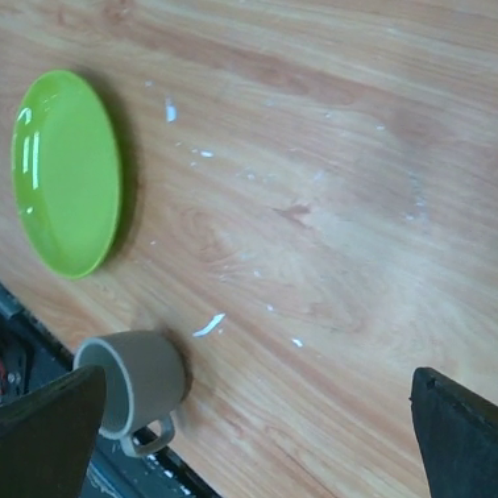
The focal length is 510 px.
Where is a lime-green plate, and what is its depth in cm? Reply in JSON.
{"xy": [66, 161], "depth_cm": 39.5}
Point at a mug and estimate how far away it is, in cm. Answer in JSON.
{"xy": [142, 365], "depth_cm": 32.1}
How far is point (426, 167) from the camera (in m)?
0.226
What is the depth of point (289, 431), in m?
0.304
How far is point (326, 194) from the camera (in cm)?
26.0
